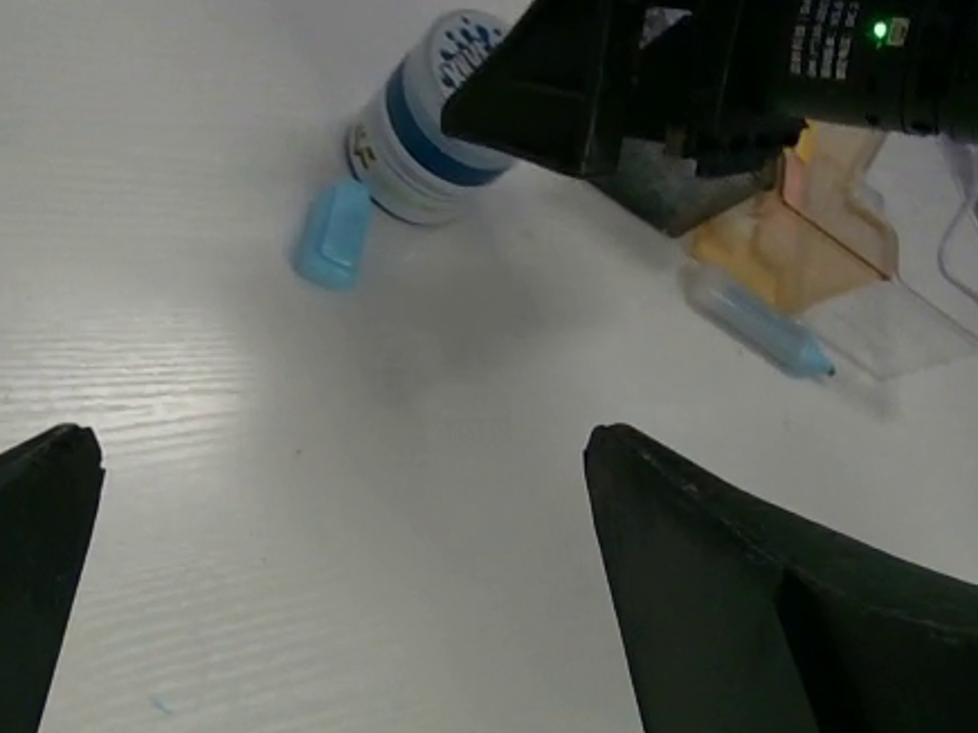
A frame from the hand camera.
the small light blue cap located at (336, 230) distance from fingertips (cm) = 21.0
